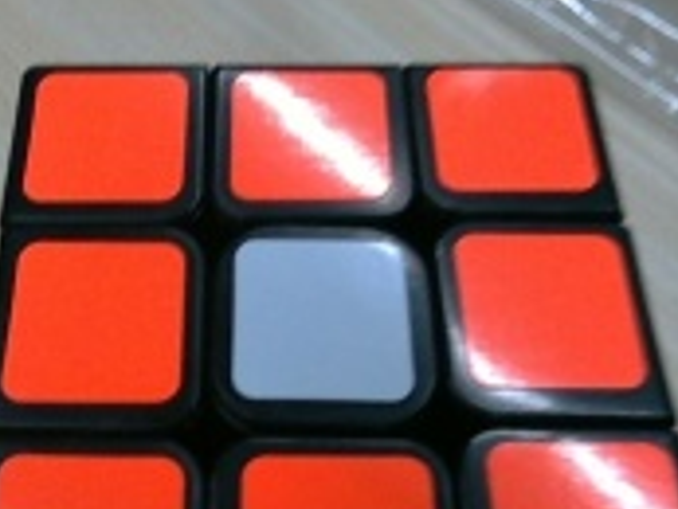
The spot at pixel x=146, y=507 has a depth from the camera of 61 millimeters.
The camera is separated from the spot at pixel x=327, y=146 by 71 millimeters.
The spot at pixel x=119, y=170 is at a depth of 68 millimeters.
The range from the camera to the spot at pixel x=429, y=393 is 63 millimeters.
